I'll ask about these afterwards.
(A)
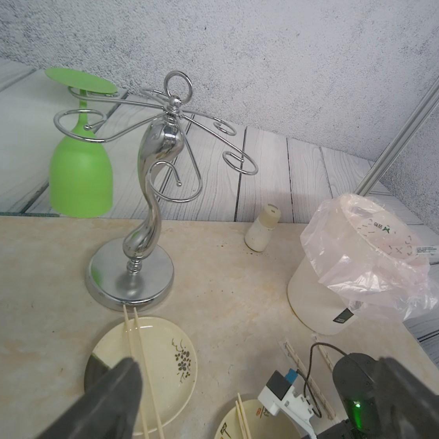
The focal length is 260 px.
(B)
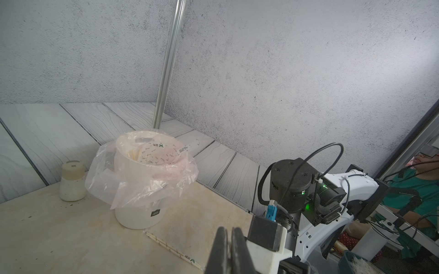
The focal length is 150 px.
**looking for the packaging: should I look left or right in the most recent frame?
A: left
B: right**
A

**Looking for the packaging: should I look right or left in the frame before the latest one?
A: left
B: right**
B

